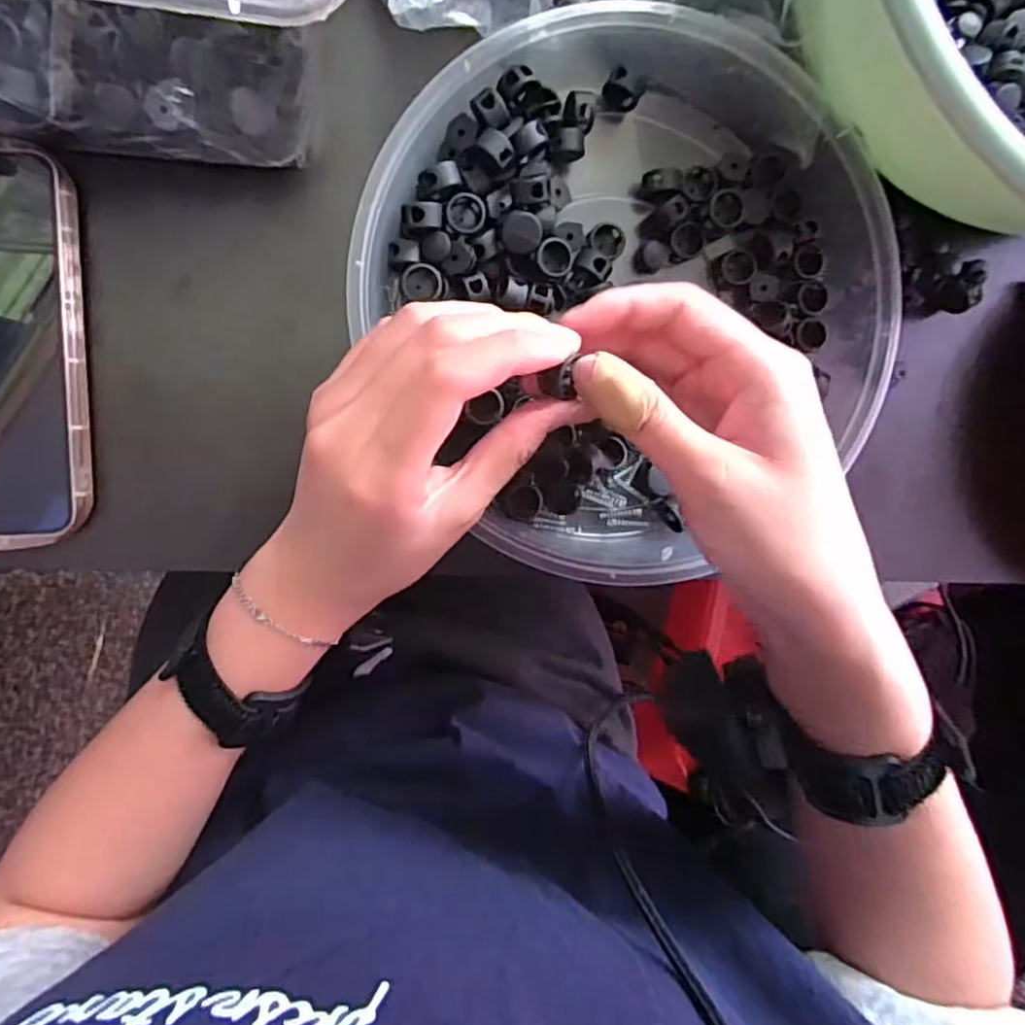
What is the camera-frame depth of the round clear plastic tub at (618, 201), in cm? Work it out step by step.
Edges: (621, 0), (621, 584)
Actual span across the view ≈ 26.2 cm
Span in pixels = 584 - 0 = 584 px
Focal length ≈ 640 px
Distance = focal length × actual span / span in pixels = 640 × 26.2 / 584 = 28.7 cm
